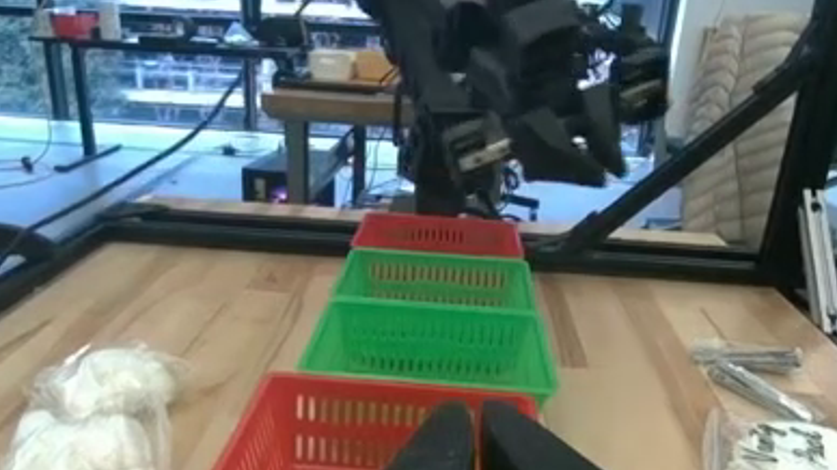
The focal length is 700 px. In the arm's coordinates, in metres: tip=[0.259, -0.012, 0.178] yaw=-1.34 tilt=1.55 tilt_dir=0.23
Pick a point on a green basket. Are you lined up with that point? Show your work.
Green basket: pixel (430, 343)
Where the gripper would land if lowered vertically: below the picture
Offset right in the picture: about 0.003 m
Offset up in the picture: about 0.370 m
Picture right, in the arm's axes = (cos(yaw), sin(yaw)) = (cos(-1.34), sin(-1.34)) = (0.229, -0.973)
Picture up, in the arm's axes = (-sin(yaw), cos(yaw)) = (0.973, 0.229)
Move = offset right * picture right + offset up * picture up = 0.003 * (0.229, -0.973) + 0.370 * (0.973, 0.229) = (0.361, 0.082) m
Target = tip + move = (0.259, -0.012) + (0.361, 0.082) = (0.620, 0.070) m
Distance to move = sqrt(0.361^2 + 0.082^2) = 0.370 m
Lined up (within 0.02 m)? 0.370 >= 0.02, so no
